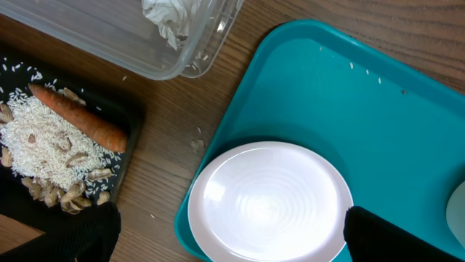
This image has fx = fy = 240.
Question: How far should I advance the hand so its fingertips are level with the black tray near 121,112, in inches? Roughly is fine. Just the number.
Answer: 7

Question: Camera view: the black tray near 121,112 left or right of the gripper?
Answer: left

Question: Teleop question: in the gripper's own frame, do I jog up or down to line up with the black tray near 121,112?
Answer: down

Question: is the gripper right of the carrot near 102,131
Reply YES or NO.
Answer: YES

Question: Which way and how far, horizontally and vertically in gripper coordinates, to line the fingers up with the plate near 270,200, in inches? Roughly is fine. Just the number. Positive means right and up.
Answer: (2, -5)

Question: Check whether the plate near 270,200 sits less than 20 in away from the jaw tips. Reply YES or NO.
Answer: YES

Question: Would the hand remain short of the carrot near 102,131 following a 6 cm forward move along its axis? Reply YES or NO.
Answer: YES

